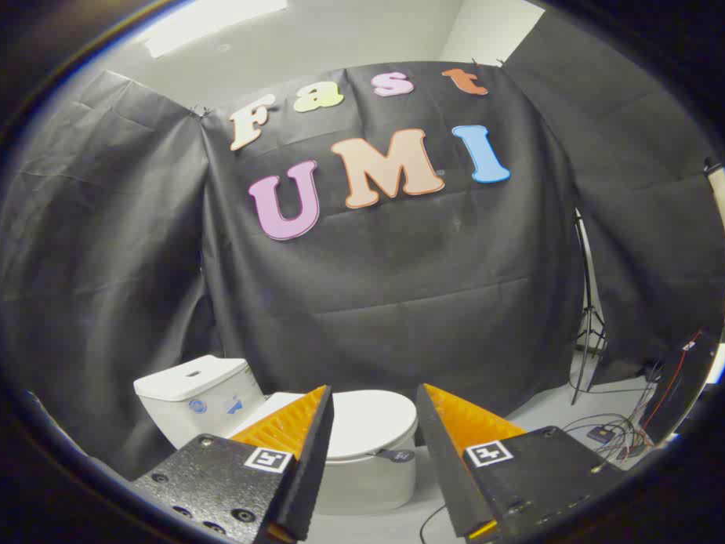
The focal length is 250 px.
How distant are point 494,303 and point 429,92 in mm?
1060

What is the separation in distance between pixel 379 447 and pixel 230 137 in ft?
4.938

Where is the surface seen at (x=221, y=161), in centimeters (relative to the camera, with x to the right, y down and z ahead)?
(-70.0, -61.6, 98.0)

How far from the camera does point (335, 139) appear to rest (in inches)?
34.26

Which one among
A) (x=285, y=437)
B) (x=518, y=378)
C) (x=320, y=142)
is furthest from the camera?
(x=320, y=142)

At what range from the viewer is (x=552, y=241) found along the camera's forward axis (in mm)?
706

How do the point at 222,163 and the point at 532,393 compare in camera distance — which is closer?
the point at 532,393

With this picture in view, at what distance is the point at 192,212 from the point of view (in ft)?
2.808

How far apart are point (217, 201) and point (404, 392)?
1.143m

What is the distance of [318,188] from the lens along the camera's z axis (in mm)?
857

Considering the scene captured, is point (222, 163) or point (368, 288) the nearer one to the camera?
point (368, 288)

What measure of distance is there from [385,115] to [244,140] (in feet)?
2.251

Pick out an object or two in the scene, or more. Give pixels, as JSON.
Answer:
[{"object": "ceiling panel", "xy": [218, 19]}]

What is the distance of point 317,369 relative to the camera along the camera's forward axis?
792 millimetres

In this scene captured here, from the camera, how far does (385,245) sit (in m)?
0.791

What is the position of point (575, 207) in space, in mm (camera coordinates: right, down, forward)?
(863, -311, 718)

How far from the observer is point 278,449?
70 mm

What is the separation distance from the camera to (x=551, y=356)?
0.710 metres
